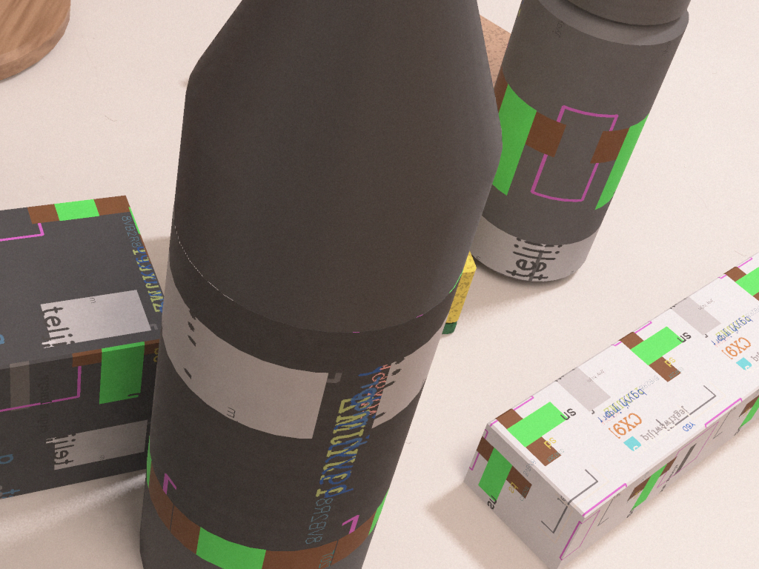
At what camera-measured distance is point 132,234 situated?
42.2 centimetres

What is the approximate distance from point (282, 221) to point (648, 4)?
0.725 ft

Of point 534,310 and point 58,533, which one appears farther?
point 534,310

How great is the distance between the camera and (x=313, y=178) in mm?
269

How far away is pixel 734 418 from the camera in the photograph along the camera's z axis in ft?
1.58

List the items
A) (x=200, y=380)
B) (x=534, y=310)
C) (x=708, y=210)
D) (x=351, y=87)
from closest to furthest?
(x=351, y=87)
(x=200, y=380)
(x=534, y=310)
(x=708, y=210)

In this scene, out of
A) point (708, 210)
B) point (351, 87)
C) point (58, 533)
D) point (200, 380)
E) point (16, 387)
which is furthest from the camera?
point (708, 210)

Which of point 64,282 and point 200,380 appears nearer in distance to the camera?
point 200,380

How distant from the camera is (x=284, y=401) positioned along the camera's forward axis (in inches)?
12.44

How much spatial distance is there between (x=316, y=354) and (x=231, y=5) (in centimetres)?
38.5

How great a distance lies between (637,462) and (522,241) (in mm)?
120

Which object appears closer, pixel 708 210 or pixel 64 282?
pixel 64 282

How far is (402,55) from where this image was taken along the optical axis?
0.26m

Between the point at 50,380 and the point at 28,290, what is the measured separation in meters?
0.03

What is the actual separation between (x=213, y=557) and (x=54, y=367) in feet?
0.25

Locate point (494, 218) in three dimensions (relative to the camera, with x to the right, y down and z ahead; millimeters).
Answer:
(47, -27, 522)

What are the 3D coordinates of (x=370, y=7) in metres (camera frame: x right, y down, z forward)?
(-0.002, -0.056, 0.255)

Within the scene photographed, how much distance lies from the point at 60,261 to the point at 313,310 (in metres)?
0.14

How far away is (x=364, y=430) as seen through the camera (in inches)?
13.08

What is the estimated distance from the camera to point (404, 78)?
10.33 inches

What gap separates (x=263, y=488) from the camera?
343 mm

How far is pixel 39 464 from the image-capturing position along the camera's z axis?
16.32 inches

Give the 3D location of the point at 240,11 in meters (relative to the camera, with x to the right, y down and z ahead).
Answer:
(-0.031, -0.060, 0.279)
